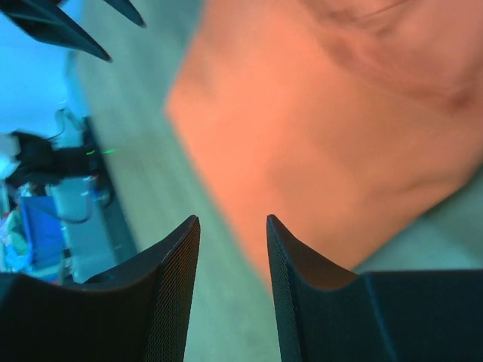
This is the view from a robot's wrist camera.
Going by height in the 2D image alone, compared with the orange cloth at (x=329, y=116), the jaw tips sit lower.
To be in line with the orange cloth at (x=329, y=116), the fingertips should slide 6.2 cm to the right.
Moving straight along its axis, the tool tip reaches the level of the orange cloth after 7.7 cm.
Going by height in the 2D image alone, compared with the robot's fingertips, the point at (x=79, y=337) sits lower.
